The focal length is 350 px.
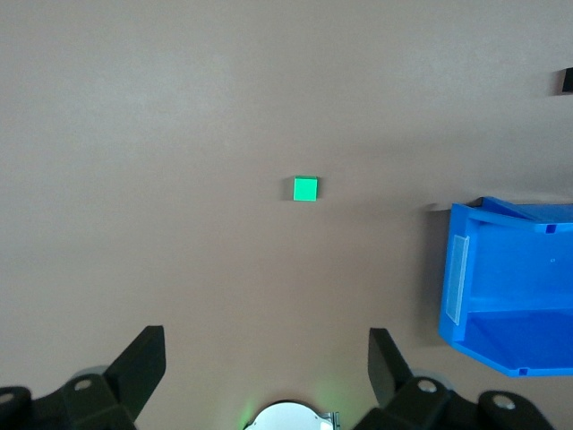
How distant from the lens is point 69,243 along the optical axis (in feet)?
1.968

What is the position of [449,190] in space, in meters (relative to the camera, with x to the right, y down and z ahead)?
(0.270, -0.048, 0.581)

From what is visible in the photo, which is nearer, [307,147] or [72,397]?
[72,397]

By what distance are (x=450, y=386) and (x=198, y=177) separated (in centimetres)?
62.3

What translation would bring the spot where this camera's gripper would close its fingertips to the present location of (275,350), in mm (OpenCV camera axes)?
(-16, 190, 499)

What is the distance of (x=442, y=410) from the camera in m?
0.096

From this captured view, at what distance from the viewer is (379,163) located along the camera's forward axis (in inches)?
22.39

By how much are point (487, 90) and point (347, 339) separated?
49.0cm

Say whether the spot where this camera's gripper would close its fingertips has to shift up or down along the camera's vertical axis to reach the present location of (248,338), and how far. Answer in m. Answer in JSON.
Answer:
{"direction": "down", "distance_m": 0.163}

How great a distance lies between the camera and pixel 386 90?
54.1cm

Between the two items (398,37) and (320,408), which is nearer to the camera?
(398,37)

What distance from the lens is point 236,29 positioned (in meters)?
0.514

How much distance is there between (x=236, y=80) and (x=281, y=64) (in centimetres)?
7.2

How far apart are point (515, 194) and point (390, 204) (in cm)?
21.0

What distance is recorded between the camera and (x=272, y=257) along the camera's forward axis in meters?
0.612

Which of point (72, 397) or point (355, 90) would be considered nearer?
point (72, 397)

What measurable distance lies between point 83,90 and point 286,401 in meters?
0.668

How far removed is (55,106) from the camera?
53.8 centimetres

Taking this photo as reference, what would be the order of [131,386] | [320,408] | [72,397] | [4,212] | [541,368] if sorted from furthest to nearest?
[320,408]
[4,212]
[541,368]
[131,386]
[72,397]

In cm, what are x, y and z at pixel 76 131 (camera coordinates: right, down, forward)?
(-33.9, -14.0, 54.8)

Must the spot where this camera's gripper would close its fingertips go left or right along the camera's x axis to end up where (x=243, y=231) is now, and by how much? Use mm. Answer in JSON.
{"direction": "left", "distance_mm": 68}

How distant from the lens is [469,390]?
2.264 ft

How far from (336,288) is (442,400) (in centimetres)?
53.6

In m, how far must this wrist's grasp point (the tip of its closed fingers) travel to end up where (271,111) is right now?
0.444

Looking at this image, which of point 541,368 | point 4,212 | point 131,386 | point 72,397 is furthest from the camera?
point 4,212

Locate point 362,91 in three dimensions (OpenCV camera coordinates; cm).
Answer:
(11.4, -19.8, 54.0)

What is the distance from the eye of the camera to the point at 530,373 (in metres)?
0.511
